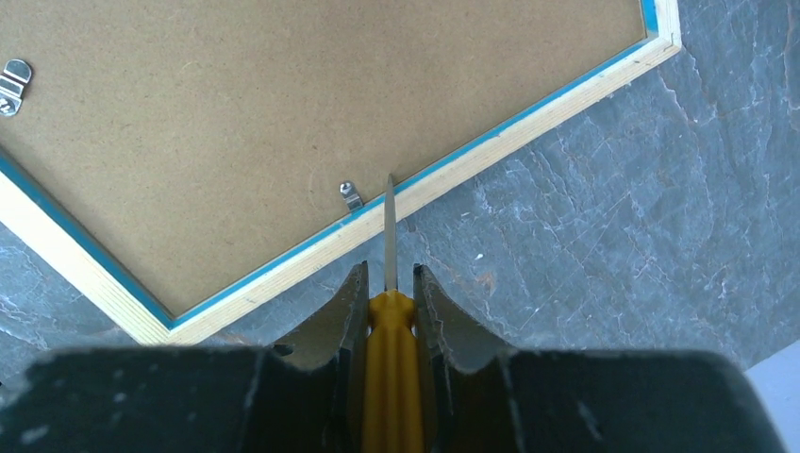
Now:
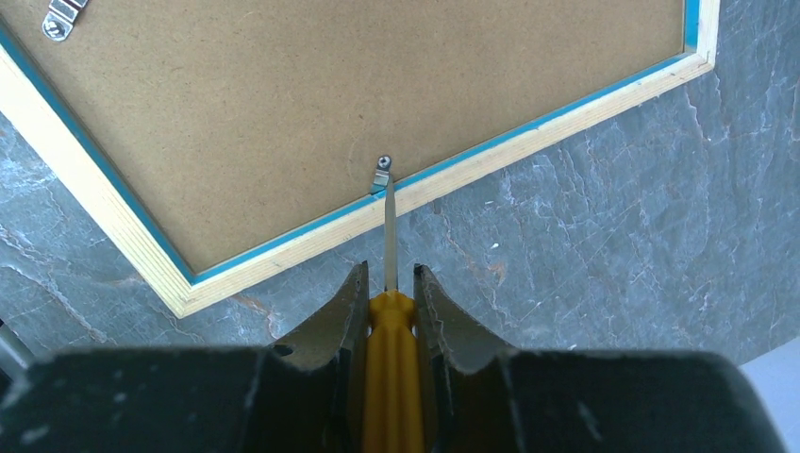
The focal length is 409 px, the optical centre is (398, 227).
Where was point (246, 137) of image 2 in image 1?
[203, 181]
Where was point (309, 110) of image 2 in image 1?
[262, 148]
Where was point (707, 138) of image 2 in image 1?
[692, 120]
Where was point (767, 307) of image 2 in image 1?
[797, 286]
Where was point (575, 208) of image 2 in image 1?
[560, 208]
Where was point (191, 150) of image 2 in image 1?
[152, 200]
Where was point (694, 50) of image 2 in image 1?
[657, 34]
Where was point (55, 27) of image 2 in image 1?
[6, 104]
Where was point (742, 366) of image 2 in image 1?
[781, 352]
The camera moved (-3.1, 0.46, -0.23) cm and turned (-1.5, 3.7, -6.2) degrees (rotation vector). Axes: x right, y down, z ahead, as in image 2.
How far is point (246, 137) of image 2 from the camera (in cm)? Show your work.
Same point in image 1: (203, 181)
Lens distortion: small
Corrected for the turn = (203, 181) rotated by (1.5, -3.7, 6.2) degrees = (176, 145)
Parallax in x = 176 − 246 = -70 px
Pixels from centre = 176 − 398 = -222 px
Depth = (focal length × move right − pixels from centre × move ahead) / parallax = (409 × (-3.1) − (-222) × (-0.23)) / (-70) = (-1267.9 − 51.06) / (-70) = -1318.96 / (-70) = 18.8 cm
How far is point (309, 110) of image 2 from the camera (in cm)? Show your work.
Same point in image 1: (262, 148)
Lens distortion: small
Corrected for the turn = (262, 148) rotated by (1.5, -3.7, 6.2) degrees = (241, 119)
Parallax in x = 241 − 309 = -68 px
Pixels from centre = 241 − 398 = -157 px
Depth = (focal length × move right − pixels from centre × move ahead) / parallax = (409 × (-3.1) − (-157) × (-0.23)) / (-68) = (-1267.9 − 36.11) / (-68) = -1304.01 / (-68) = 19.2 cm
